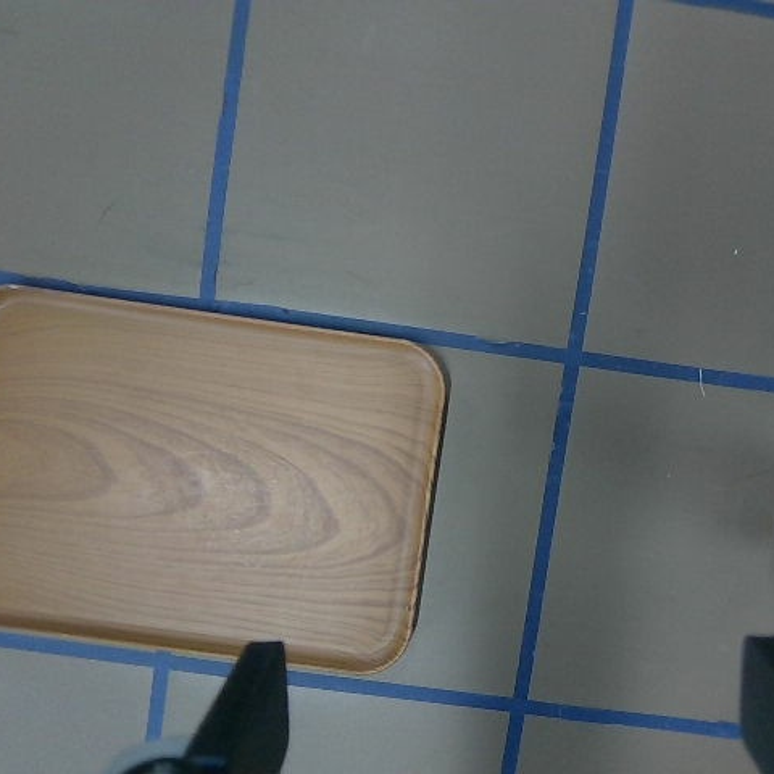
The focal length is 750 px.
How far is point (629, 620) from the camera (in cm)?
51.0
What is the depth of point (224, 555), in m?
0.50
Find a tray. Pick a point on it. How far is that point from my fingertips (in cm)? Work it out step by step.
Where the fingertips would meet: pixel (508, 657), depth ≈ 16.0 cm
Tray: pixel (179, 479), depth ≈ 49.3 cm
Ahead = object depth - fingertip depth = 49.3 - 16.0 = 33.3 cm
Right of the fingertips ≈ -19.3 cm
Down from the fingertips ≈ 0.4 cm
Total distance = √(ahead² + right² + down²) = √(33.3² + (-19.3)² + 0.4²) = 38.5 cm
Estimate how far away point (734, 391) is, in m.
0.50
